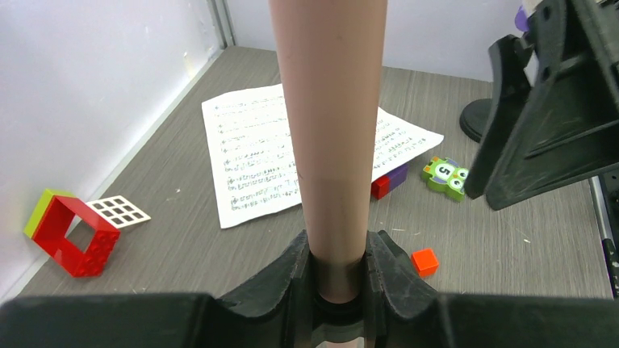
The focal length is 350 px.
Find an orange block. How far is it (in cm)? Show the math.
Position in the image: (426, 264)
Edges: (419, 250), (431, 274)
Apparent size = √((431 - 419)² + (274 - 250)²) = 27 px
Physical size ≈ 3.2 cm
Depth = focal length × physical size / apparent size = 350 × 3.2 / 27 = 41.5 cm
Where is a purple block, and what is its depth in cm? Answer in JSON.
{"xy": [398, 174], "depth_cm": 49.5}
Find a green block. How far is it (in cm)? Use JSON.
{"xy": [43, 202], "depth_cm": 44.1}
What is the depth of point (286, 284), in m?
0.088
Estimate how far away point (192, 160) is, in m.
0.553
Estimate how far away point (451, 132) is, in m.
0.588
